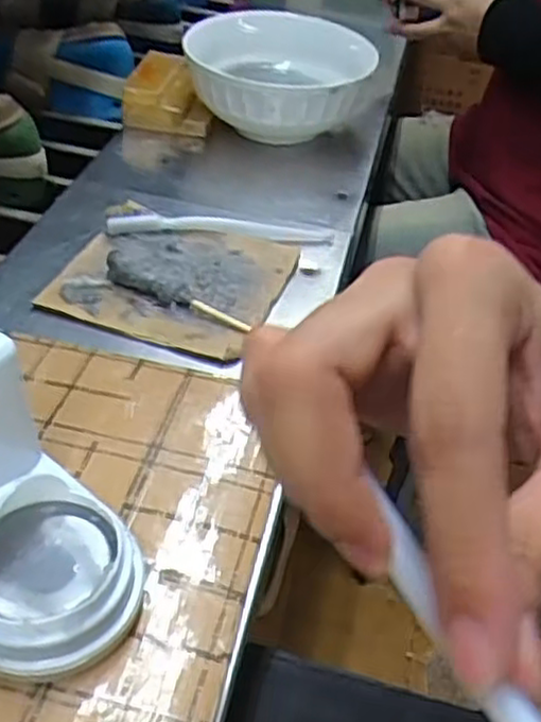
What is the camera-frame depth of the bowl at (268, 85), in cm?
71.1
